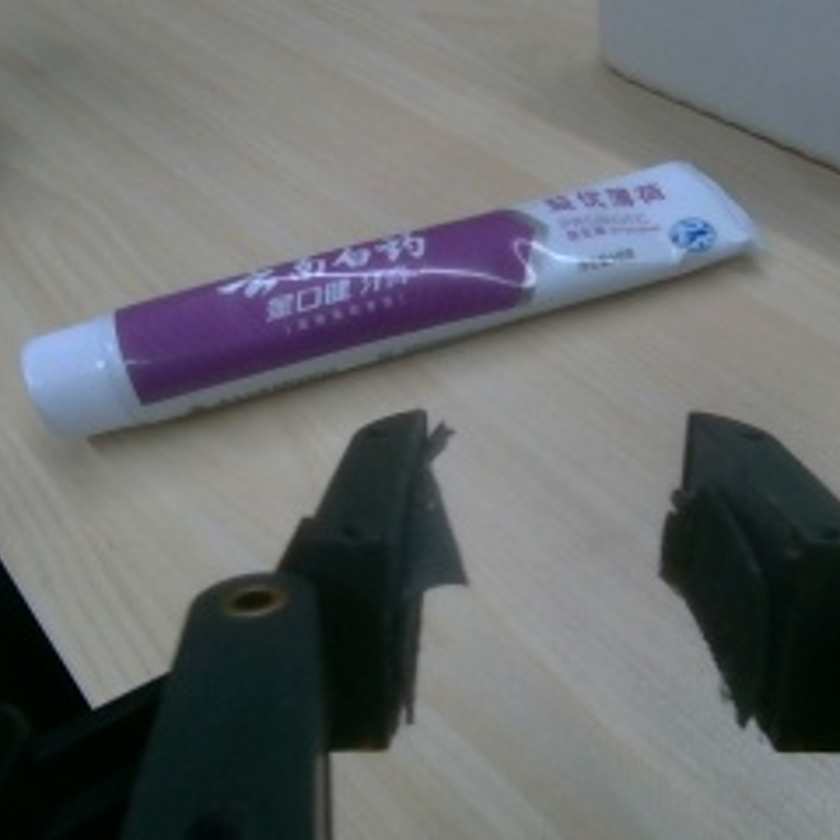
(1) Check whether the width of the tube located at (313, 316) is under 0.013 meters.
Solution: no
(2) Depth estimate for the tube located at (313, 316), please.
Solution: 19 centimeters
